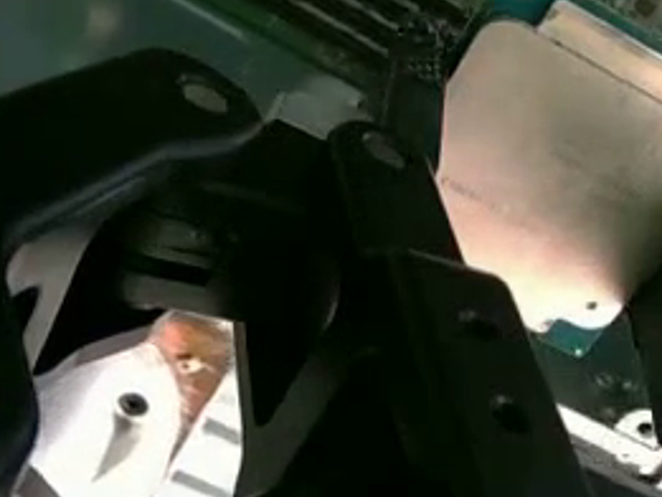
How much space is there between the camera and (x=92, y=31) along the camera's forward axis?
0.363 m

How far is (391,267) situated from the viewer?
89mm

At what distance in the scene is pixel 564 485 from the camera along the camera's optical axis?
0.073 metres

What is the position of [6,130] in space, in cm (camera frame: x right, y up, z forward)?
(-2.8, 1.0, 9.3)

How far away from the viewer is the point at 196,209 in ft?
0.337

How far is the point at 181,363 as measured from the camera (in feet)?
1.575

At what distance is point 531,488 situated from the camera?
2.80 inches

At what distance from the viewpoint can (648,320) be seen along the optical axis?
0.145 metres

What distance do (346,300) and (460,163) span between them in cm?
5.2

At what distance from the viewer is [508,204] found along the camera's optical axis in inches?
5.64

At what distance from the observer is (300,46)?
1.242 ft

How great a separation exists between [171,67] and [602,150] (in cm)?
6.1

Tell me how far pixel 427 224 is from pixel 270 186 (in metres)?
0.017

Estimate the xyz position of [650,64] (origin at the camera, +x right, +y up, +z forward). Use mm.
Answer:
(43, 25, 131)

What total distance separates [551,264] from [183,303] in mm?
63

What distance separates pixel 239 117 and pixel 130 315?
0.023 meters

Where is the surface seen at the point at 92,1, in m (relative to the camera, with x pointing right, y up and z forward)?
(-0.081, 0.086, 0.363)
